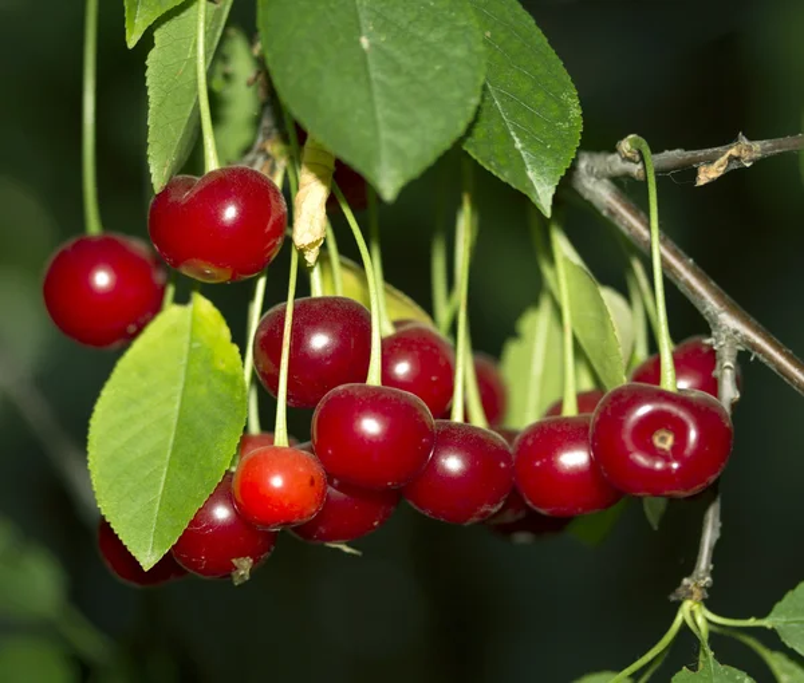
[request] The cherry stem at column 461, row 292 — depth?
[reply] Around 252mm.
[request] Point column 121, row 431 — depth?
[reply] Around 239mm.
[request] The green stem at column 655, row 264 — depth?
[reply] Around 240mm.
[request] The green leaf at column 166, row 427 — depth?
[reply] Around 237mm.
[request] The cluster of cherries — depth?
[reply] Around 223mm.
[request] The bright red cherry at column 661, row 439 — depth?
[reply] Around 227mm.
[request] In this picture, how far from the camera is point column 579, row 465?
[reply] Around 242mm.
